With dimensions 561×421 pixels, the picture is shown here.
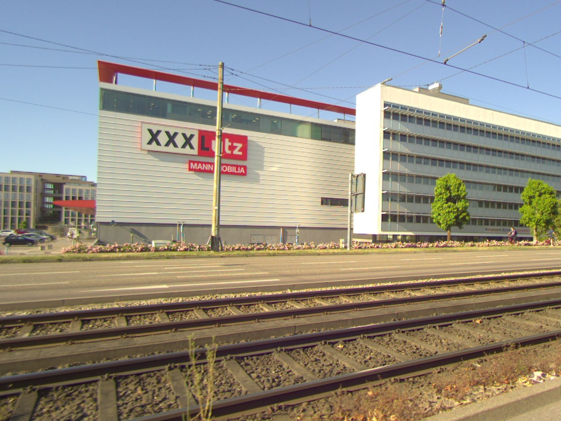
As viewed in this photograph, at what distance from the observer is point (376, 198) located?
65.4 metres

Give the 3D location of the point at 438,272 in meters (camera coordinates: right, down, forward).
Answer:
(5.10, 1.93, 12.18)

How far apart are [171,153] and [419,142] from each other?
43636 millimetres

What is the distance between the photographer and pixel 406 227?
67699mm

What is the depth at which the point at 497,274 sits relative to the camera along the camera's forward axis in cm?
1152

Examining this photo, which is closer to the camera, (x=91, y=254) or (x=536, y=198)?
(x=91, y=254)

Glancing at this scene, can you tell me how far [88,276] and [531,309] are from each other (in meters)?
11.3

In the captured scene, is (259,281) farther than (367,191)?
No

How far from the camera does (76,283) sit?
1044cm

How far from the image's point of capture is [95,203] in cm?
6500

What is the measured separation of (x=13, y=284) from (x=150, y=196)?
59.5 metres

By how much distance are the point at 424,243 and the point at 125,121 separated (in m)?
53.9

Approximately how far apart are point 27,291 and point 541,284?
1287 centimetres

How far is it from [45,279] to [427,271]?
1101 cm

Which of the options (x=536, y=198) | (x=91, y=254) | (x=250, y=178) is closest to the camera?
(x=91, y=254)

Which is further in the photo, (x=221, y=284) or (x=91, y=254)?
(x=91, y=254)

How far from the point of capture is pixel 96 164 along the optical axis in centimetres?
6517

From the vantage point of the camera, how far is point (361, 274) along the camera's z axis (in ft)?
35.9

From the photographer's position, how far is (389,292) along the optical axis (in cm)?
890

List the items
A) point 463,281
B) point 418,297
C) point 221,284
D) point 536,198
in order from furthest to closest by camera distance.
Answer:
point 536,198, point 463,281, point 221,284, point 418,297

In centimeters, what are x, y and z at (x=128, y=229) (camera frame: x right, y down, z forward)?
(-2457, 294, 6687)

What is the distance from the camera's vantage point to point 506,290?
8251mm

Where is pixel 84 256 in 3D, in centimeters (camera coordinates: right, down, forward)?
(-989, 229, 2098)
